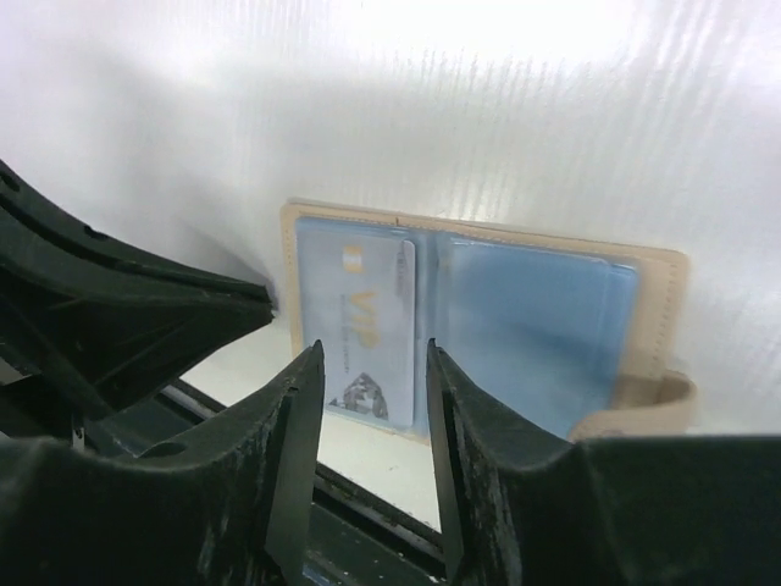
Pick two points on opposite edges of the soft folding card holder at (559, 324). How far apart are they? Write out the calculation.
Physical size: about 16.0 cm
Edges: (289, 312), (667, 356)
Size in pixels = sqrt((667 - 289)^2 + (356 - 312)^2) = 381 px
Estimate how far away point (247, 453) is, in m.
0.07
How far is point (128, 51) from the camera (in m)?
0.24
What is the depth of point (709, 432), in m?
0.16
